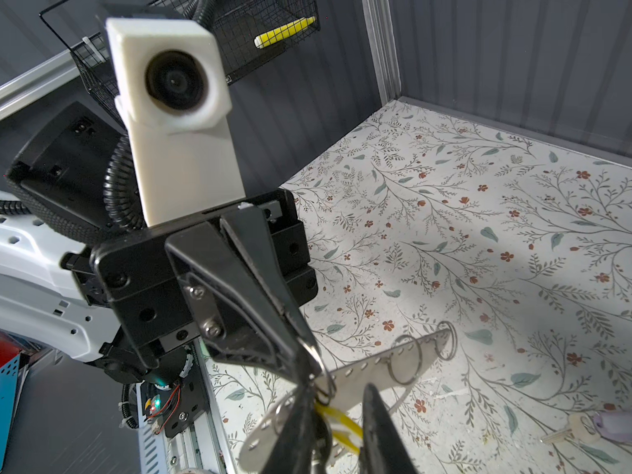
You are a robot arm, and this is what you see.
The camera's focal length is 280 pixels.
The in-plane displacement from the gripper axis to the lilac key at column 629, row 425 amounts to 280 millimetres right and 180 millimetres down.
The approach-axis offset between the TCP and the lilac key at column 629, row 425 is 107 millimetres.
